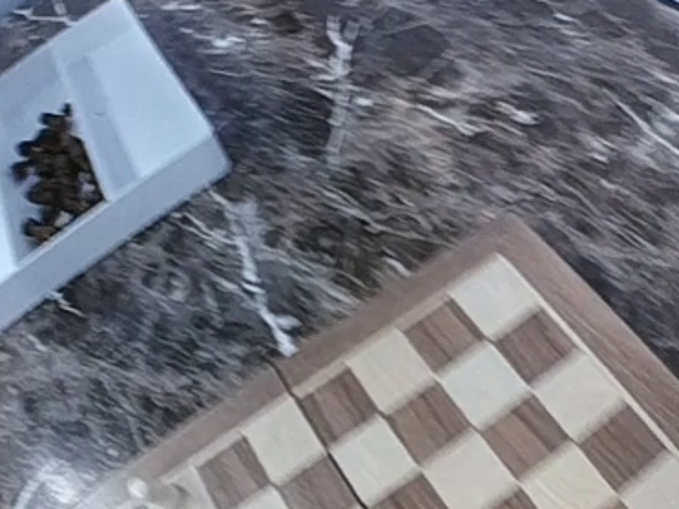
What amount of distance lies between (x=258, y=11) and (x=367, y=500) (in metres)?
0.42

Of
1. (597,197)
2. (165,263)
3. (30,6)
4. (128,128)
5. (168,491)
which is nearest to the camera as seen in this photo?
(168,491)

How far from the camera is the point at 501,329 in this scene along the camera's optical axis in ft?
0.92

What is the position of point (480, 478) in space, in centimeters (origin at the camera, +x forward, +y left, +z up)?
(24.5, -5.9, -9.3)

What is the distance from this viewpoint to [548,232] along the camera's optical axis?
1.082ft

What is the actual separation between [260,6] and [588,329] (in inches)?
15.91

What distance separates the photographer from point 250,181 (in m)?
0.41

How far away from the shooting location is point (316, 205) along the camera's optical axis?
38.1 cm

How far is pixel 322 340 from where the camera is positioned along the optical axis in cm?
30.0

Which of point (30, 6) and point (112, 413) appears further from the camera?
point (30, 6)

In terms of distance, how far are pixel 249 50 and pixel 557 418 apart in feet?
1.24

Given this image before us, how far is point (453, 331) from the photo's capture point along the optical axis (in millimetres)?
286

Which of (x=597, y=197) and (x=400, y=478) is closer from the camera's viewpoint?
(x=400, y=478)

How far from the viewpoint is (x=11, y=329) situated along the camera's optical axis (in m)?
0.40

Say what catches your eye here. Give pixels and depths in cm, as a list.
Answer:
- board [532, 447]: 24.7 cm

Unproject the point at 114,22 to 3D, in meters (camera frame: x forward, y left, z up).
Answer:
(0.552, 0.218, 0.224)

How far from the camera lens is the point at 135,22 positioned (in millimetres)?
524

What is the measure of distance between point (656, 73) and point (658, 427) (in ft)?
0.82
